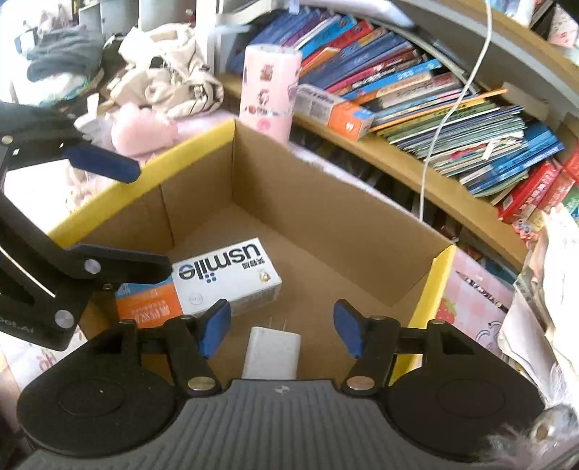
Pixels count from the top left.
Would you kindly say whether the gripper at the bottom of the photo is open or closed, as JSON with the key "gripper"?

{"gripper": "open"}

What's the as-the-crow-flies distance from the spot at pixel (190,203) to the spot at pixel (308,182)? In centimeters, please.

~12.3 cm

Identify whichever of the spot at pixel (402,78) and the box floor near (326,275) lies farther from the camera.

The spot at pixel (402,78), it's more distant.

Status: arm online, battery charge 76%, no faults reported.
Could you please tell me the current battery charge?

76%

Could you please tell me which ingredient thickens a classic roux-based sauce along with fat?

Flour

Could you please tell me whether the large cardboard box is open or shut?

It is open

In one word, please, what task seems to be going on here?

Packing

